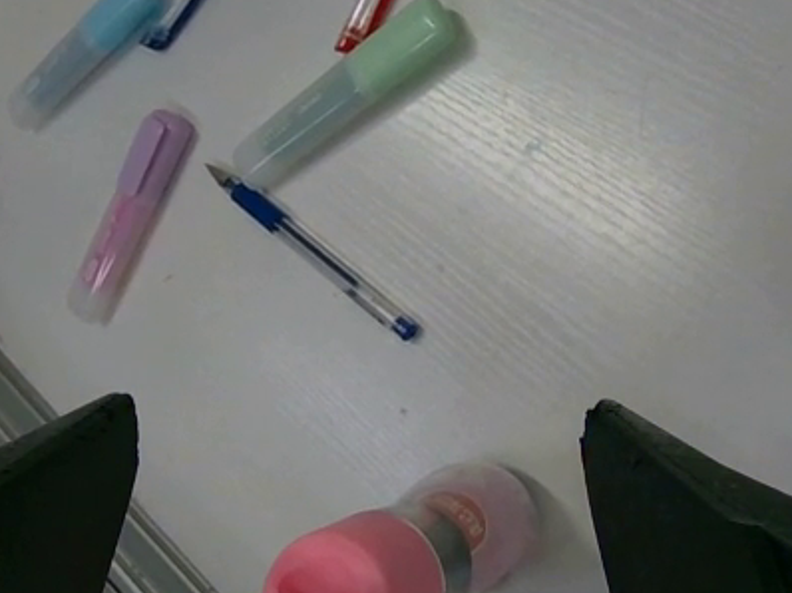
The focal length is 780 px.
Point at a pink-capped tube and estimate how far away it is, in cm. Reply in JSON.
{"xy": [164, 140], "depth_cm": 38.2}
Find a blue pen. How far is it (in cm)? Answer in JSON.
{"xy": [247, 199], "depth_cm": 36.4}
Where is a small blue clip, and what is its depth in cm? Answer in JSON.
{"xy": [164, 32], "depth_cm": 39.4}
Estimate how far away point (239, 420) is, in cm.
37.5
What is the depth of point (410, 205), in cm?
33.2
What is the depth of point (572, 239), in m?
0.299
